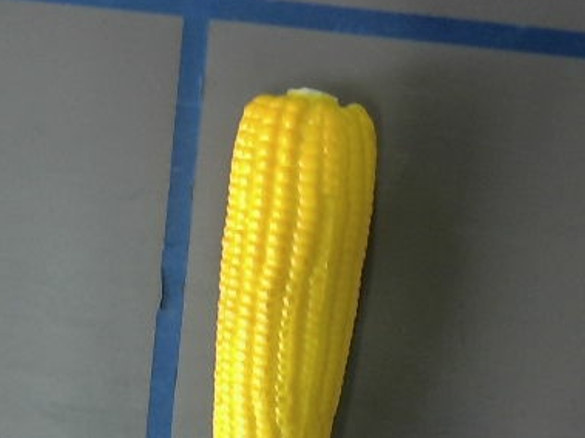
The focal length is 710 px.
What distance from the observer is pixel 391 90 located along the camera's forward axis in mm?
277

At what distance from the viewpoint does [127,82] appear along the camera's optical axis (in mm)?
276

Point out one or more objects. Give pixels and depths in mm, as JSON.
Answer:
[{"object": "corn", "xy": [292, 327], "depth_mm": 243}]

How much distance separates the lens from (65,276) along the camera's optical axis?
0.282 m

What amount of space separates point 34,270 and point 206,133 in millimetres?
88

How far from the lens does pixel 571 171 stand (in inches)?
11.02

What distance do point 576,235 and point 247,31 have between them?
0.492 feet

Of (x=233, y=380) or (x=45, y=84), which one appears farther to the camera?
(x=45, y=84)

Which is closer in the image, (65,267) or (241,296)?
(241,296)

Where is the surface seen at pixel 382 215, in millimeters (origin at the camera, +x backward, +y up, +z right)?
(-282, 1, 35)

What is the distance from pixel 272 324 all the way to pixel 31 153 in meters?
0.118

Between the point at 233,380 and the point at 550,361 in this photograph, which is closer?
the point at 233,380

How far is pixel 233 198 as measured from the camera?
0.250 metres

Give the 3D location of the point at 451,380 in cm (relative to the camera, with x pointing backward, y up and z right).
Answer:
(-28.7, -6.5, 6.4)

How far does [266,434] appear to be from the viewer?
9.77 inches

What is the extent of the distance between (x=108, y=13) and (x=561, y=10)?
17.1 centimetres

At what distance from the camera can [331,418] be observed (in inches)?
10.43

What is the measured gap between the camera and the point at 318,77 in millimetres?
276
